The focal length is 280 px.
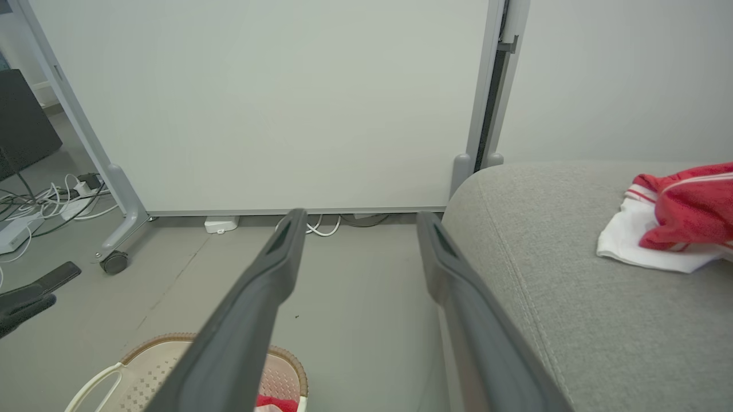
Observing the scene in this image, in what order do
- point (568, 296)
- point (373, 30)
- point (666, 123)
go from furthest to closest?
point (666, 123) > point (373, 30) > point (568, 296)

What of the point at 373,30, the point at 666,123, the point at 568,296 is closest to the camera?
the point at 568,296

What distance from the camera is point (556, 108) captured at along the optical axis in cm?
61.9

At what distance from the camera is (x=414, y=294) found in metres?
0.65

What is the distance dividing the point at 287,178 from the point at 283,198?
0.07 metres

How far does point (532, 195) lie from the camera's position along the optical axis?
34.2 cm

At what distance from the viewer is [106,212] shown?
99.5 cm

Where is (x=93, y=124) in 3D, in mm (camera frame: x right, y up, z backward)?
(-698, 203, -689)

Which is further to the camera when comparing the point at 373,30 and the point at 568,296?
the point at 373,30

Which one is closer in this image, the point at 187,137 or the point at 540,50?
the point at 540,50

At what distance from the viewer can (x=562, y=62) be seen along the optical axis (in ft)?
1.85

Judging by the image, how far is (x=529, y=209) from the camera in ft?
1.06

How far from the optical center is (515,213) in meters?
0.33

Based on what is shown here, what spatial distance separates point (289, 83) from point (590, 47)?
0.63 meters

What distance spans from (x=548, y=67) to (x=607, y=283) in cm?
52.9

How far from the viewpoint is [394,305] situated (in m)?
0.63

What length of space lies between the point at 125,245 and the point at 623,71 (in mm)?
1375

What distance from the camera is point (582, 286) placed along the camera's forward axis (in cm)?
22.7

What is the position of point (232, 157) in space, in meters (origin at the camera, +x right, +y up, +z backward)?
(-0.345, 0.121, -0.729)

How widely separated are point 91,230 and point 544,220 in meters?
1.28

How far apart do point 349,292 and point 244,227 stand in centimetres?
43.1

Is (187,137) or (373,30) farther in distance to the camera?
(187,137)

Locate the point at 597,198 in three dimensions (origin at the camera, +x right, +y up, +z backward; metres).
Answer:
(0.268, 0.005, -0.312)
